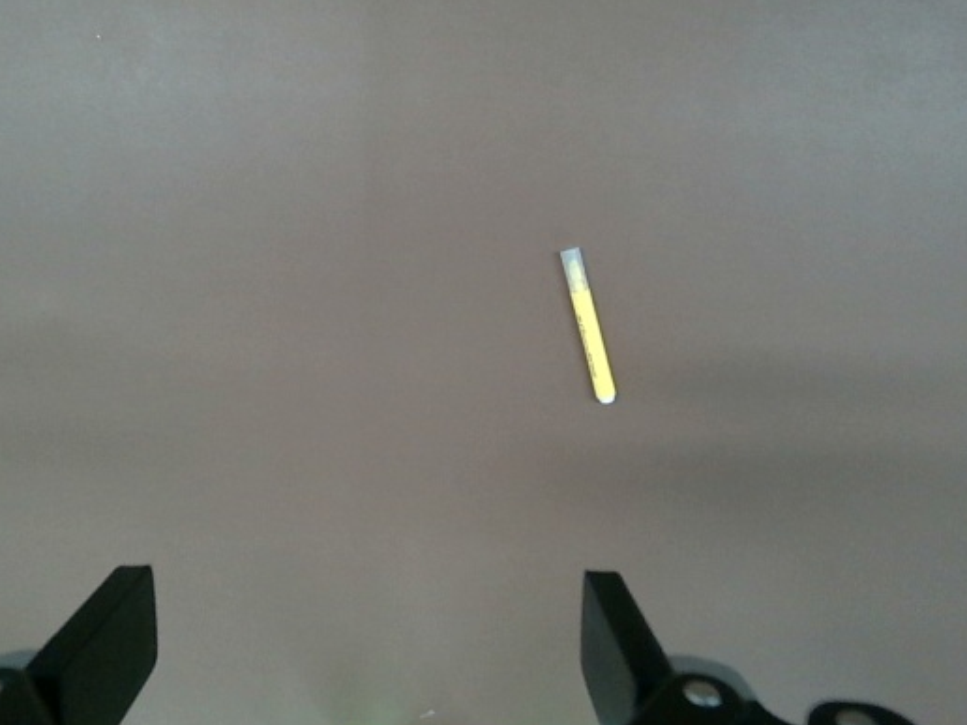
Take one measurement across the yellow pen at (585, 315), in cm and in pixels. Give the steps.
Physical span ~ 13.4 cm
Endpoints: (568, 248), (608, 404)
Span in pixels = sqrt((608 - 568)**2 + (404 - 248)**2) = 161 px
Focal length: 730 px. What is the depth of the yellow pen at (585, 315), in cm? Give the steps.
Distance from the camera = focal length * physical span / span in pixels = 730 * 13.4 / 161 = 60.8 cm
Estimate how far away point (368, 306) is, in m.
0.600
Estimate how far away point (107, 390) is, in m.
0.625
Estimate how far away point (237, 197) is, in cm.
58.8
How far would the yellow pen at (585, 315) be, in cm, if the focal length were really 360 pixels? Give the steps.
Distance from the camera = focal length * physical span / span in pixels = 360 * 13.4 / 161 = 30.0 cm
